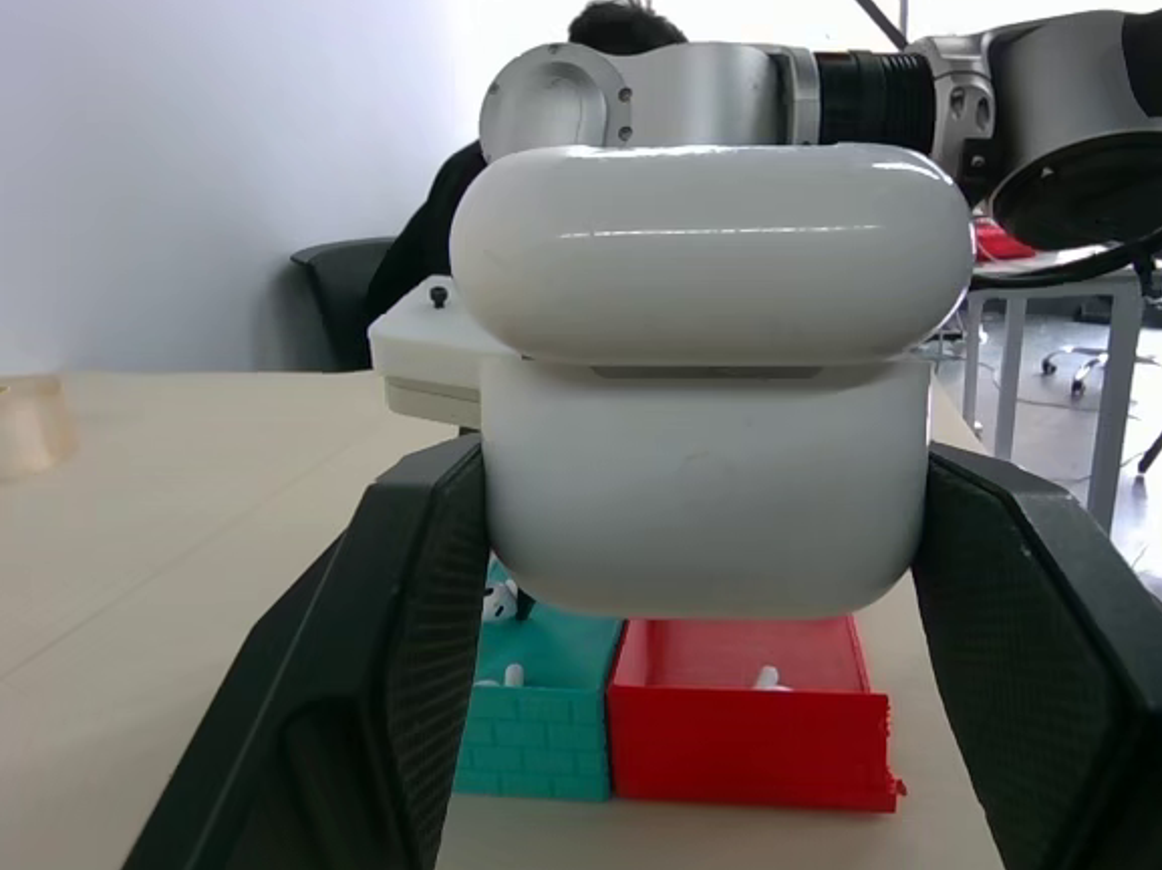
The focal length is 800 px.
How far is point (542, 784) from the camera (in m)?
0.227
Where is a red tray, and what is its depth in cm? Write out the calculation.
Position in the image: (695, 734)
Opposite edges: (609, 718), (889, 713)
Apparent size = √((889 - 609)² + (718 - 713)²) = 280 px
Real size ≈ 7.4 cm
Distance from the camera = focal length × real size / apparent size = 800 × 7.4 / 280 = 21.1 cm
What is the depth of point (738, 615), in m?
0.090
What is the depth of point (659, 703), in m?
0.213
